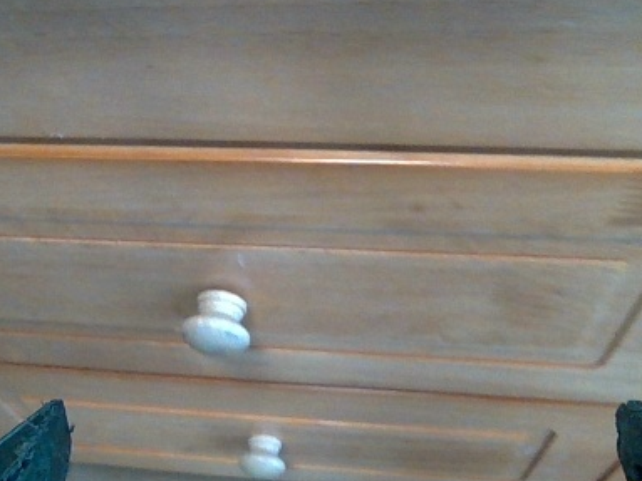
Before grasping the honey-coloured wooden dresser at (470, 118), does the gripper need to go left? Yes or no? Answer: No.
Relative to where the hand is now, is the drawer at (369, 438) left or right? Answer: right
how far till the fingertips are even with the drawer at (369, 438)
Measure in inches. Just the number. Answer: 7.2
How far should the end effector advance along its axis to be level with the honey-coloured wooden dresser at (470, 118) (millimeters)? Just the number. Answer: 89
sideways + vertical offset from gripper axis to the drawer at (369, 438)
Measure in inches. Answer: 1.5 right / 7.2 down
